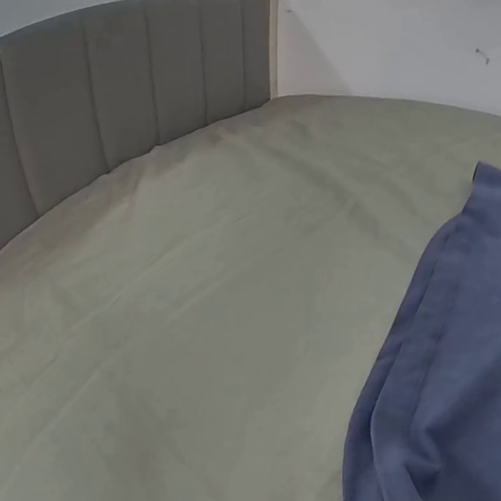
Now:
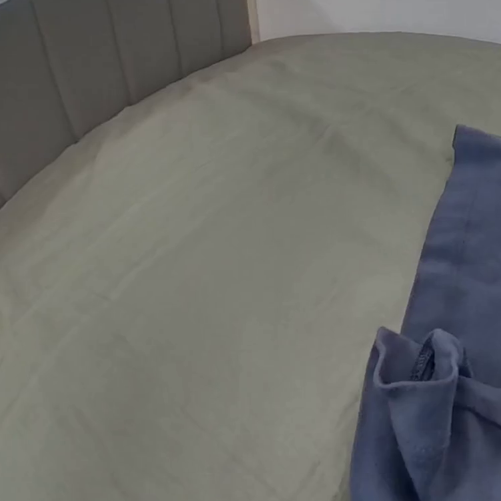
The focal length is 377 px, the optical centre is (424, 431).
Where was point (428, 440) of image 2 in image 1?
[441, 440]
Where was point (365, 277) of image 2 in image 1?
[389, 325]
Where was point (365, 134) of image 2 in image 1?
[382, 205]
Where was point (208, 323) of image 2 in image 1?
[263, 349]
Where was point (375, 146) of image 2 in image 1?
[390, 216]
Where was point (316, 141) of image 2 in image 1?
[341, 207]
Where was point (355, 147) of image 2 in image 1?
[374, 216]
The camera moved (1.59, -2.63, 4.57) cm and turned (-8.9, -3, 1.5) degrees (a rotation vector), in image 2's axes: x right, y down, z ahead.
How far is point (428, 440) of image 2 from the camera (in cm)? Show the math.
In image 1: (441, 440)
Lens distortion: small
With the camera's turn undone = (441, 440) rotated by (8.9, 3, -1.5) degrees = (461, 380)
Disparity in y = 380 - 440 = -60 px
Pixels from centre = 380 - 431 = -51 px
Depth = (focal length × move down - pixels from centre × move ahead) / disparity = (377 × (-2.63) - (-51) × 4.57) / (-60) = (-991.51 - (-233.07)) / (-60) = -758.44 / (-60) = 12.6 cm
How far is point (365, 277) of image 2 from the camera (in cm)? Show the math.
In image 1: (389, 325)
Lens distortion: too large to triangulate
Estimated depth ≈ 16.9 cm
